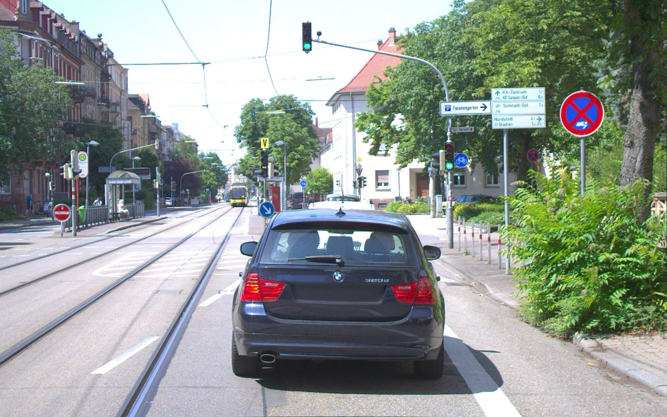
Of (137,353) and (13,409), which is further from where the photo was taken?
(137,353)

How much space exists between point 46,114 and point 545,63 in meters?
46.9

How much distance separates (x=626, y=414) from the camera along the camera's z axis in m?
8.80

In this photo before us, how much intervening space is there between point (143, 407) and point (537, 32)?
3409cm

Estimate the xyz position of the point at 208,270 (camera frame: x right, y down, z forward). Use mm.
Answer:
(-2469, 1327, 23960)

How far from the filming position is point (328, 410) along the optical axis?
8580 mm

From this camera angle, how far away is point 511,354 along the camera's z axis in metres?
12.1

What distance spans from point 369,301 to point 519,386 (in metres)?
1.70

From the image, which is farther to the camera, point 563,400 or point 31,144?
point 31,144

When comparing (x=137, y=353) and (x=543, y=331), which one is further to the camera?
(x=543, y=331)

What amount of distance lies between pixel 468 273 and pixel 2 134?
169 ft

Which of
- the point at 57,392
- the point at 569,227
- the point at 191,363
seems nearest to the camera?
the point at 57,392

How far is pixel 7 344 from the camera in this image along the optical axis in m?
12.4

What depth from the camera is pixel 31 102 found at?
76.2 meters

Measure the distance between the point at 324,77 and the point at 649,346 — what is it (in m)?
57.3

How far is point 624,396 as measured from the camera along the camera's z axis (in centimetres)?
959

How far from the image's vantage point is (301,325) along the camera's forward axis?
8.97m

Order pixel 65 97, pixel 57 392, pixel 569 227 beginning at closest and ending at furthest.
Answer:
pixel 57 392
pixel 569 227
pixel 65 97

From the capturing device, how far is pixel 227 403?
878 cm

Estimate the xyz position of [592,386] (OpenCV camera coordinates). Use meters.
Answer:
(2.22, 1.54, 10.14)

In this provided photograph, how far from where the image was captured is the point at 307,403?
8813 millimetres

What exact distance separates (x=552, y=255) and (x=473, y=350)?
270cm

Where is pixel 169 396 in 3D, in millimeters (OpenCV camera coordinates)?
(-1224, 1441, 8975)
